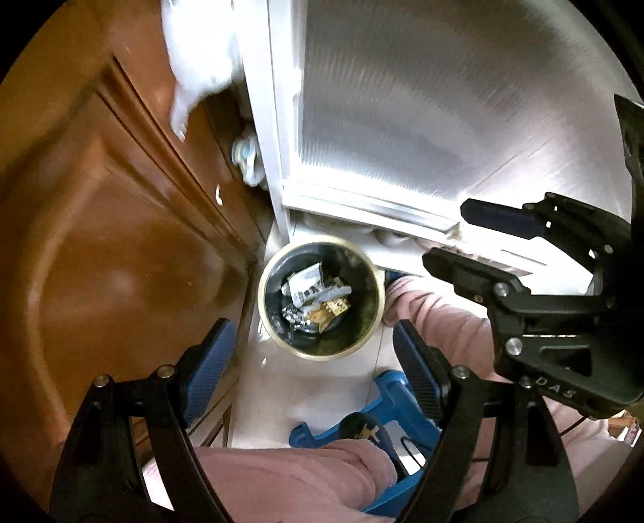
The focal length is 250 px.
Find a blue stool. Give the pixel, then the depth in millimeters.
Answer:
[387, 398], 540 millimeters

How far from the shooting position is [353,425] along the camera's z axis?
1.463 feet

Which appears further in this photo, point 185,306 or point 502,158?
point 185,306

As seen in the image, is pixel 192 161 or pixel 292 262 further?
pixel 292 262

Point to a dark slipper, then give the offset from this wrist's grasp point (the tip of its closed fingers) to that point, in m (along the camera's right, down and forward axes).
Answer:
[362,431], offset (0.097, 0.338, 0.288)

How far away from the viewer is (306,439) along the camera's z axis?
534 millimetres

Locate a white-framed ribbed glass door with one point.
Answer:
(423, 101)

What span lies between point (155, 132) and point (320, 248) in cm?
42.4

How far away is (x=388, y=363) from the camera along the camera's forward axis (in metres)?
0.676

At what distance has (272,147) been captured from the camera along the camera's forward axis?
8.69 inches

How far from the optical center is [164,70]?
3.96 inches

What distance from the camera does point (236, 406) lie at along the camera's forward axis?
61.7 cm

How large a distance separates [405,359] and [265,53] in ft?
0.600

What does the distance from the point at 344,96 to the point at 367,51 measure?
50mm

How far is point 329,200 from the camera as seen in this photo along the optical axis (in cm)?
30.3

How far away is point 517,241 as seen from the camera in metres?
0.282

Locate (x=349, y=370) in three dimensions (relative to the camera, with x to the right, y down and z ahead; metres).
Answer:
(0.097, 0.342, 0.666)

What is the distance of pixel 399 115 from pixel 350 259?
14.17 inches

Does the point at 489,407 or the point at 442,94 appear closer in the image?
the point at 489,407

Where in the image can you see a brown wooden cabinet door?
[101,241]

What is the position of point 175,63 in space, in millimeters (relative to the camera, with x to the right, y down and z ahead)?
(-82, -110, 95)
